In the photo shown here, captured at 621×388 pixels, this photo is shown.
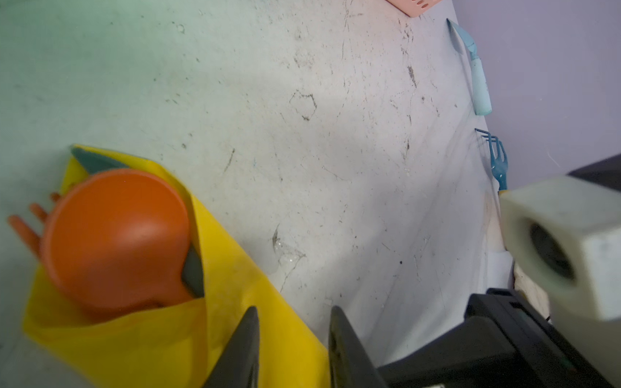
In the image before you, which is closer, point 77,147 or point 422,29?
point 77,147

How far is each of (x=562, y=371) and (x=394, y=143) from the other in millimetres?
181

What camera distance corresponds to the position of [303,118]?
0.165 meters

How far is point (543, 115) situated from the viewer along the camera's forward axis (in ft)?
1.768

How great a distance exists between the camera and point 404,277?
8.45 inches

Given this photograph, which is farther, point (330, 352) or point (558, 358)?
point (558, 358)

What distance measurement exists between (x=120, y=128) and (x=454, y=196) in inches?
14.01

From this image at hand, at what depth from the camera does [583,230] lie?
0.070 m

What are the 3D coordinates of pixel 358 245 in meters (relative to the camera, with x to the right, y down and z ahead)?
(0.034, 0.034, 0.181)

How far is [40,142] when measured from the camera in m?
0.077

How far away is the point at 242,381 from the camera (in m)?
0.065

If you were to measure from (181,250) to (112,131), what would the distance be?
0.053m

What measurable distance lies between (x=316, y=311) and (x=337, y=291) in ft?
0.070

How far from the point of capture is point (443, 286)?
0.261 meters

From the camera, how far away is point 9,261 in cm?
7.0

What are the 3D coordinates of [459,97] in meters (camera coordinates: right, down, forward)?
(0.264, -0.161, 0.445)

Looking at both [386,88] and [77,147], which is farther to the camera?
[386,88]

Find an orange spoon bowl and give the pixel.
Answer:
[117,231]
